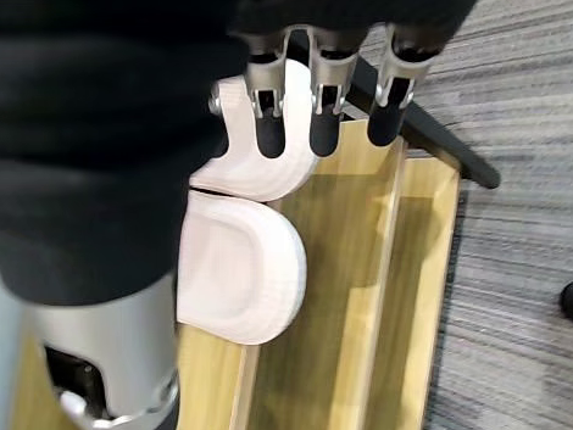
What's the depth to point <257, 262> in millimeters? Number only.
249
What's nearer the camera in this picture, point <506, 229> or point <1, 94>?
point <1, 94>
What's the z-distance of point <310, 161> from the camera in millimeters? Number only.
230
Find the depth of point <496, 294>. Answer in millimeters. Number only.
576
